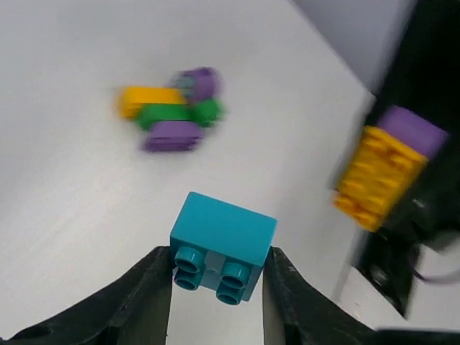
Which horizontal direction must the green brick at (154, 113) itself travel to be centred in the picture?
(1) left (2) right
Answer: 2
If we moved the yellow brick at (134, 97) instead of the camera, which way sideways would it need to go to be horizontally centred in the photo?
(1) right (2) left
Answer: 1
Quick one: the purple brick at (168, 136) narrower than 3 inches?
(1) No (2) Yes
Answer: 2
